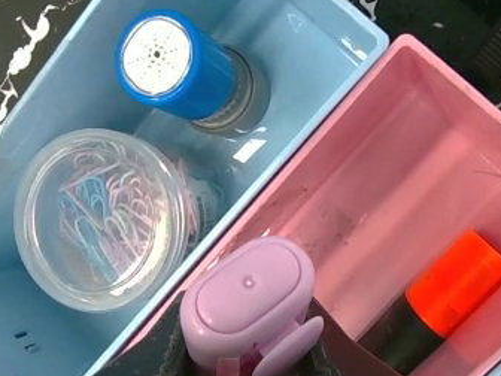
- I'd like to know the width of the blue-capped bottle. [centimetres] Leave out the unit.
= 2.5
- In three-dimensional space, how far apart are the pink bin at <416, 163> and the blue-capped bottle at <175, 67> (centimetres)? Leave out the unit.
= 9.6
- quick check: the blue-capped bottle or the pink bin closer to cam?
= blue-capped bottle
